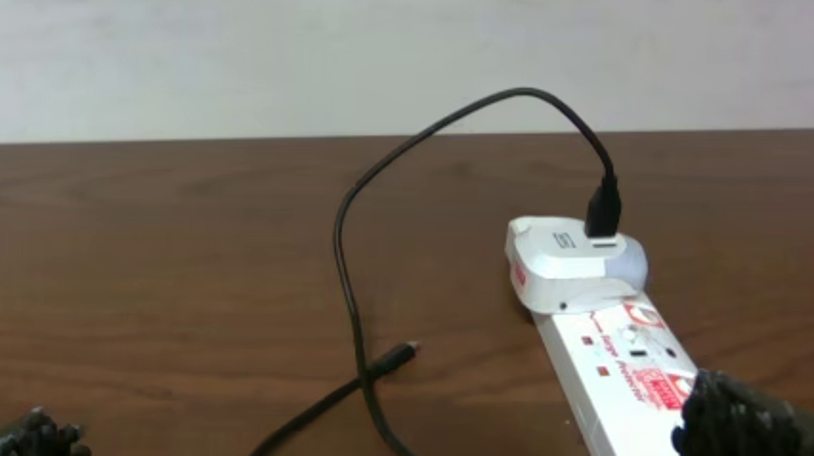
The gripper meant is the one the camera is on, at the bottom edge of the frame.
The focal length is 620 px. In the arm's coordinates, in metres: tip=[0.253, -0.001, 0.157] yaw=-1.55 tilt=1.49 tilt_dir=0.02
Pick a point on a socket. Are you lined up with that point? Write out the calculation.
Socket: pixel (627, 388)
Spot straight below the gripper: below the picture
Gap right in the picture ≈ 0.130 m
Gap up in the picture ≈ 0.149 m
Picture right, in the arm's axes = (cos(yaw), sin(yaw)) = (cos(-1.55), sin(-1.55)) = (0.021, -1.000)
Picture up, in the arm's axes = (-sin(yaw), cos(yaw)) = (1.000, 0.021)
Move = gap right × picture right + gap up × picture up = 0.130 × (0.021, -1.000) + 0.149 × (1.000, 0.021) = (0.152, -0.127) m
Target = tip + move = (0.253, -0.001) + (0.152, -0.127) = (0.405, -0.128) m
Distance to move = √(0.152² + (-0.127)²) = 0.198 m
Lined up (within 0.02 m)? 0.198 ≥ 0.02, so no
